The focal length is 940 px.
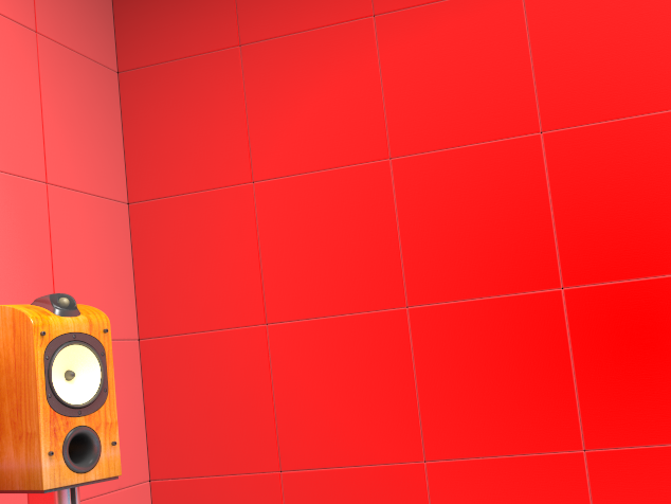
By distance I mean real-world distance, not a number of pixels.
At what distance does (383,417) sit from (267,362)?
1.47 ft

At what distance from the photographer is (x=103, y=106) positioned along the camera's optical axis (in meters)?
3.36

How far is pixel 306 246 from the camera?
3.21 m

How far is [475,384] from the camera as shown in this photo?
2993mm

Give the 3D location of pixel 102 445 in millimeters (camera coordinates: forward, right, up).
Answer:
(2051, -511, -423)

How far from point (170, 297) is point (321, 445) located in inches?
29.9

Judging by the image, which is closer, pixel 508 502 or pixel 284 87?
pixel 508 502

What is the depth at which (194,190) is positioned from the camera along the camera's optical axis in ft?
11.0

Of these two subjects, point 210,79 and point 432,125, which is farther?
point 210,79

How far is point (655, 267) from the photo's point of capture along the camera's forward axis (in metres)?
2.85

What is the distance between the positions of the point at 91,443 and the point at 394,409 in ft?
4.14

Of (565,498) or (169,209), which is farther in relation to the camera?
(169,209)

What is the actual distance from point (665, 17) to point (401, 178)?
0.95 metres

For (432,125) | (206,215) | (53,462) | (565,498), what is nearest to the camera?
(53,462)

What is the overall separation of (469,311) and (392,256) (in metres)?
0.31

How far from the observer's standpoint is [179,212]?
3371 millimetres

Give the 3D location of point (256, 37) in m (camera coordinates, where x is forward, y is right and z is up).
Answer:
(3.33, -0.28, 0.76)

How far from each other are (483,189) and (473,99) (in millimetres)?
300

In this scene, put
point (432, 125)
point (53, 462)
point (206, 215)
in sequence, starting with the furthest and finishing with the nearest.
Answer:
point (206, 215) > point (432, 125) > point (53, 462)

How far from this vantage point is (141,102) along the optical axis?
346 cm

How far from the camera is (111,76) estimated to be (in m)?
3.45

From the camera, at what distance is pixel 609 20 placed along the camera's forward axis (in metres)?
2.96

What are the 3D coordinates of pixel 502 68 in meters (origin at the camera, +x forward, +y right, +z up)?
(3.05, 0.54, 0.60)
